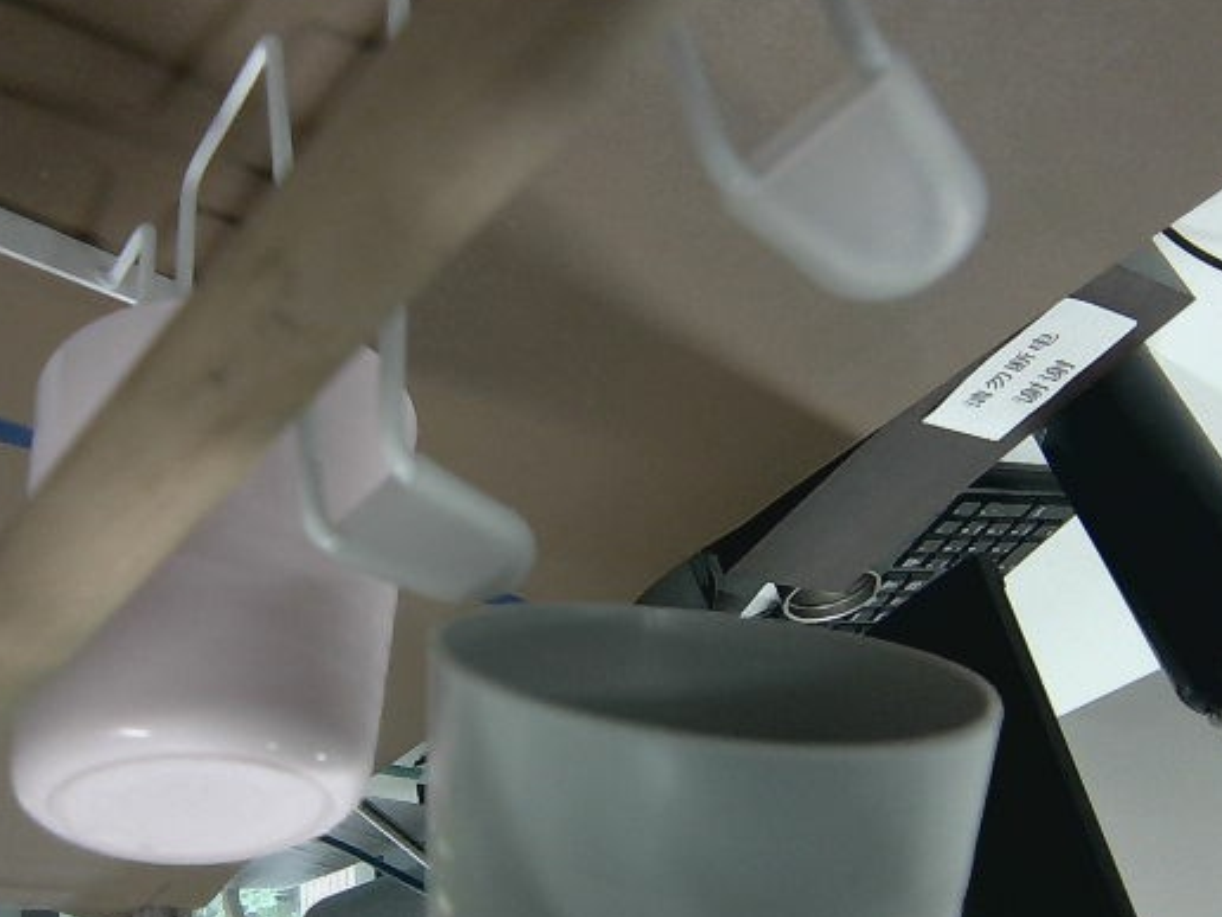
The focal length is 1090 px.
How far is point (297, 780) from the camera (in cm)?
17.6
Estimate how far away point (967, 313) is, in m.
0.368
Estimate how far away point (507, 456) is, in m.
0.383
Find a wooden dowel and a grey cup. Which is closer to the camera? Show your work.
Wooden dowel: at (285, 401), depth ≈ 9.2 cm
Grey cup: at (711, 849), depth ≈ 11.5 cm
Comparison: 9.2 < 11.5
Closer: wooden dowel
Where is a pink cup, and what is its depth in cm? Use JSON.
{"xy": [202, 685], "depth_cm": 16.2}
